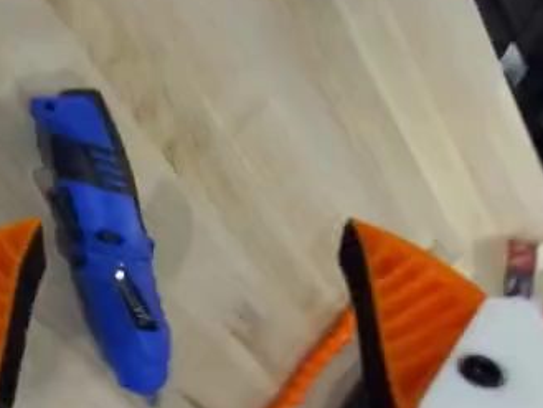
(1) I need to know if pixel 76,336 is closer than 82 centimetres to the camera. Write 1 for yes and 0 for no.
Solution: 1
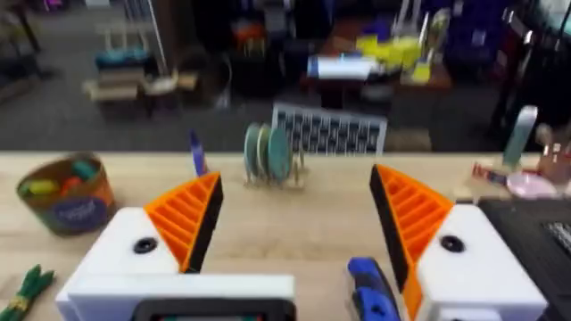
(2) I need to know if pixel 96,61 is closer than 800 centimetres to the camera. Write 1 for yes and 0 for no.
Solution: 1
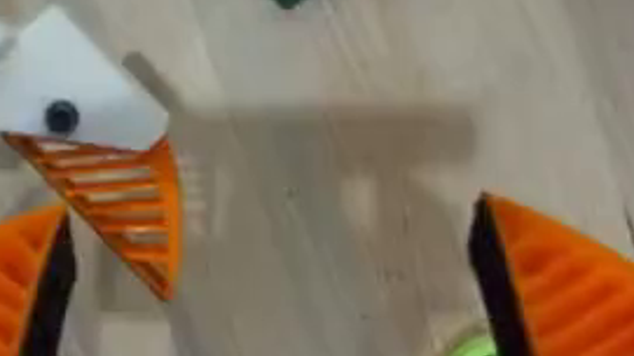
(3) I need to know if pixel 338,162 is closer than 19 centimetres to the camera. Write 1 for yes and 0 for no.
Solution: 0
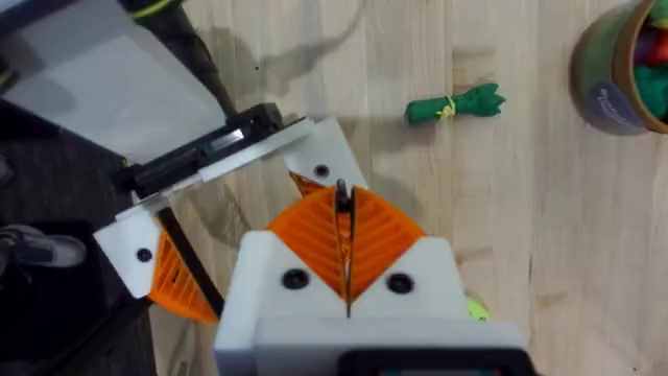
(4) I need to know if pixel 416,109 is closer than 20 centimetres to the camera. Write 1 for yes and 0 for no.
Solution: 0
